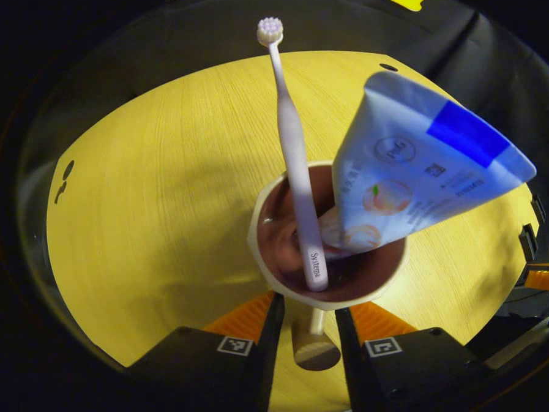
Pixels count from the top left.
The camera's distance to the desk at (165, 183) comes out to 19.7 centimetres.
In this image, the depth of pixel (461, 264) is roughly 14.4 centimetres.
Looking through the camera, pixel (177, 89) is about 28.0 centimetres away.
